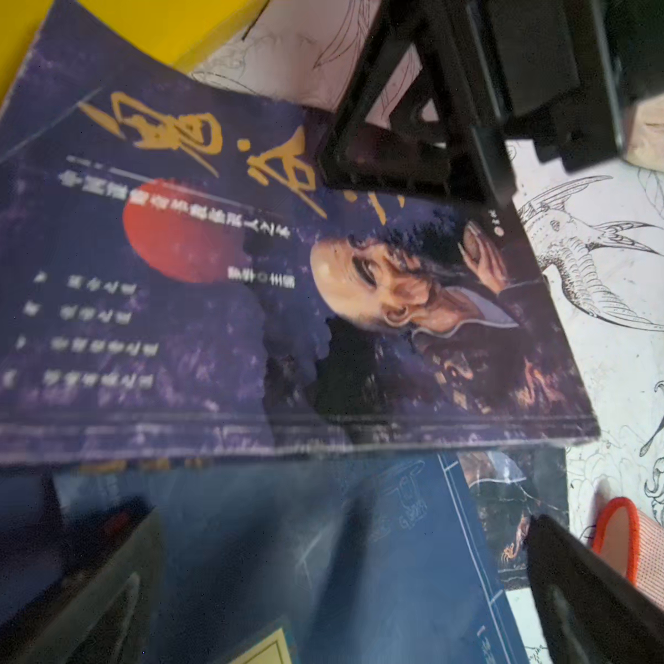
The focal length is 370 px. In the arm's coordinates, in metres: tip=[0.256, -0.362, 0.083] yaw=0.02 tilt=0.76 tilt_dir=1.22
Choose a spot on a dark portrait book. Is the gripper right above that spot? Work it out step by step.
Dark portrait book: pixel (157, 302)
Spot straight below the gripper: (292, 487)
Error right in the picture ~ -0.051 m
Error up in the picture ~ 0.058 m
Picture right, in the arm's axes = (cos(yaw), sin(yaw)) = (cos(0.02), sin(0.02)) = (1.000, 0.020)
Picture up, in the arm's axes = (-sin(yaw), cos(yaw)) = (-0.020, 1.000)
Move = error right * picture right + error up * picture up = -0.051 * (1.000, 0.020) + 0.058 * (-0.020, 1.000) = (-0.052, 0.057) m
Goal = tip + move = (0.256, -0.362) + (-0.052, 0.057) = (0.204, -0.305) m
Distance to move = sqrt((-0.052)**2 + 0.057**2) = 0.077 m
Lined up (within 0.02 m)? 0.077 >= 0.02, so no
